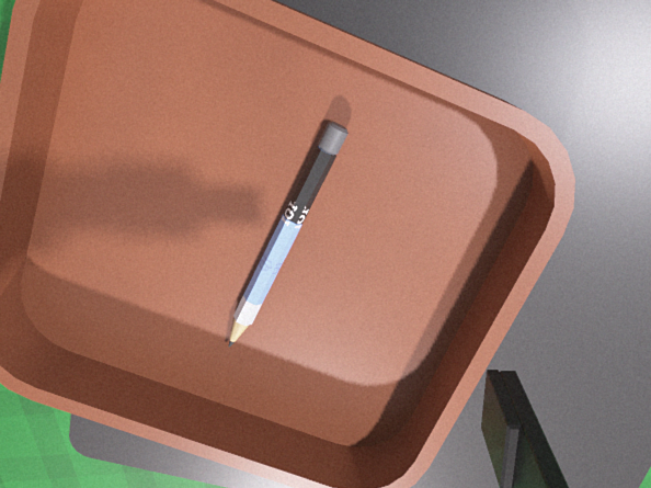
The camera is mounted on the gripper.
the tray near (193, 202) left or right of hand - left
measured fingertip distance to the pencil - 111 mm
jaw tips to the tray forward along the approach axis - 119 mm
